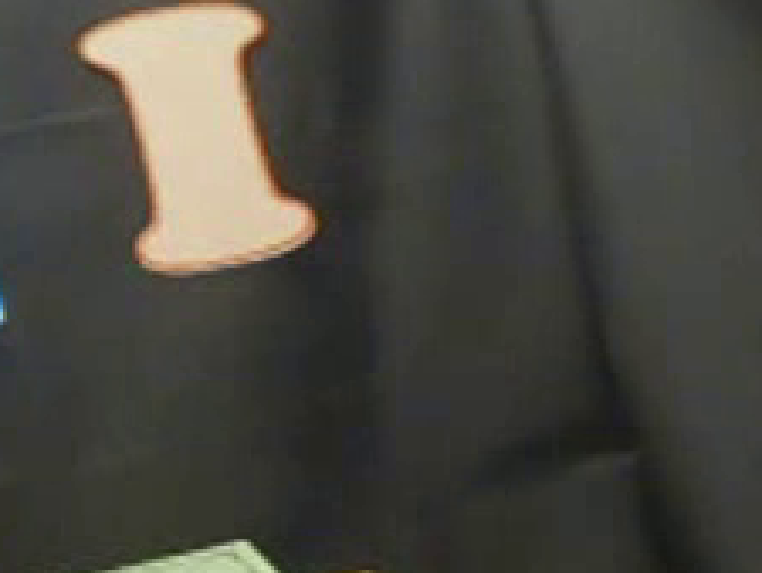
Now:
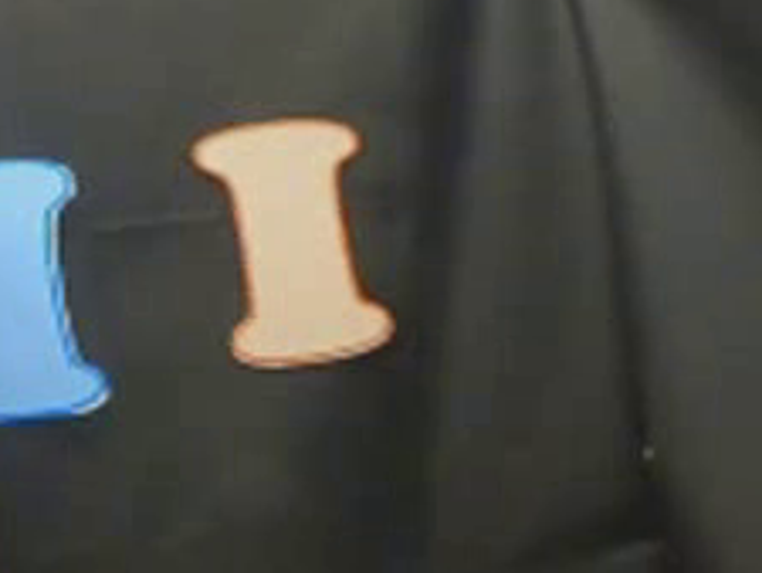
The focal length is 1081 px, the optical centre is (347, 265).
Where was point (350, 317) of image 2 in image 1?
[267, 215]
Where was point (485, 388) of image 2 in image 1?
[428, 286]
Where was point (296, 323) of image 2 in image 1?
[207, 225]
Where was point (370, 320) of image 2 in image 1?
[290, 217]
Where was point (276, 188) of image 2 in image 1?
[173, 79]
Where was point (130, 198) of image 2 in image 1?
[13, 101]
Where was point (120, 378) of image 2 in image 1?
[15, 295]
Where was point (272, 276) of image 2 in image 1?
[176, 175]
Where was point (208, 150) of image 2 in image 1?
[96, 44]
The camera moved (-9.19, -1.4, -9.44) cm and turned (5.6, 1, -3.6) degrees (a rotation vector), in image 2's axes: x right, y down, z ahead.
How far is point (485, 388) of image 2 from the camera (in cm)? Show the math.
Same point in image 1: (428, 286)
Lens distortion: too large to triangulate
Depth by eye ≈ 112.3 cm
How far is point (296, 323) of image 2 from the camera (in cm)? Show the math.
Same point in image 1: (207, 225)
Lens distortion: too large to triangulate
Depth by eye ≈ 107.8 cm
